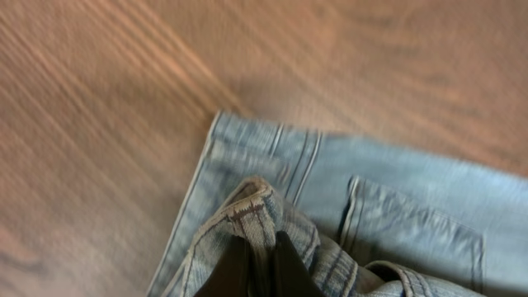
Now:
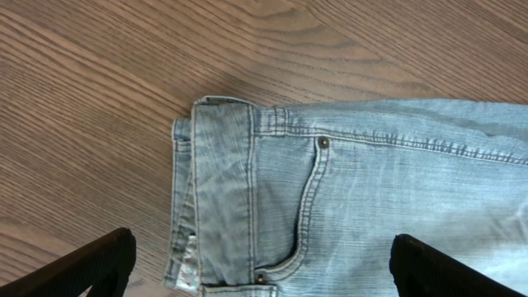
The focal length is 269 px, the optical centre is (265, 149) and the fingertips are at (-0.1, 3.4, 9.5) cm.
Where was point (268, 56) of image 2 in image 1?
[345, 64]
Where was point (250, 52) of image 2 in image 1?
[325, 51]
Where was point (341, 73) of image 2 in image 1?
[424, 112]
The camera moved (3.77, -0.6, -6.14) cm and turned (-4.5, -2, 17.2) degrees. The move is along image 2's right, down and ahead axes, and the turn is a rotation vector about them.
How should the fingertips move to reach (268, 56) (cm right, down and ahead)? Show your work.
Match in image 1: (345, 64)
Lens distortion: small
Corrected for the turn = (345, 64) rotated by (4.5, 2, -17.2) degrees = (325, 17)
Disparity in x = 325 - 268 = 57 px
Pixels from centre = 325 - 265 = 60 px
Depth = (focal length * move right - pixels from centre * move ahead) / disparity = (269 * 3.77 - 60 * (-6.14)) / 57 = (1014.13 - (-368.4)) / 57 = 1382.53 / 57 = 24.3 cm
Right of the camera = (x - centre x) * depth / focal length = (268 - 265) * 24.3 / 269 = 0.3 cm
Down from the camera = (y - centre y) * depth / focal length = (56 - 149) * 24.3 / 269 = -8.4 cm
Offset = (right, down, depth) - fingertips = (0.3, -8.4, 24.3) - (-0.1, 3.4, 9.5) = (0.4, -11.8, 14.8) cm
Between the fingers? no
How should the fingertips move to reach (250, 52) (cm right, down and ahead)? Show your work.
Match in image 1: (325, 51)
Lens distortion: small
Corrected for the turn = (325, 51) rotated by (4.5, 2, -17.2) degrees = (301, 10)
Disparity in x = 301 - 250 = 51 px
Pixels from centre = 301 - 265 = 36 px
Depth = (focal length * move right - pixels from centre * move ahead) / disparity = (269 * 3.77 - 36 * (-6.14)) / 51 = (1014.13 - (-221.04)) / 51 = 1235.17 / 51 = 24.2 cm
Right of the camera = (x - centre x) * depth / focal length = (250 - 265) * 24.2 / 269 = -1.3 cm
Down from the camera = (y - centre y) * depth / focal length = (52 - 149) * 24.2 / 269 = -8.7 cm
Offset = (right, down, depth) - fingertips = (-1.3, -8.7, 24.2) - (-0.1, 3.4, 9.5) = (-1.2, -12.1, 14.7) cm
Between the fingers? no
